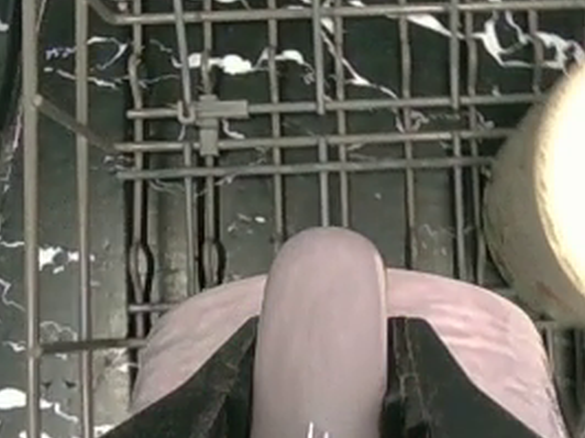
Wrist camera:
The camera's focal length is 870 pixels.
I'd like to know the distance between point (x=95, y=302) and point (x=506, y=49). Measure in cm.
about 21.3 cm
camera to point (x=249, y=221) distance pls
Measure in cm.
about 38.3 cm
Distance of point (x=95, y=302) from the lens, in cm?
about 38.6 cm
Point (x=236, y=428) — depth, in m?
about 0.108 m
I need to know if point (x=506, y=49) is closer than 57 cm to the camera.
yes
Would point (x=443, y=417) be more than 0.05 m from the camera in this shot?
yes
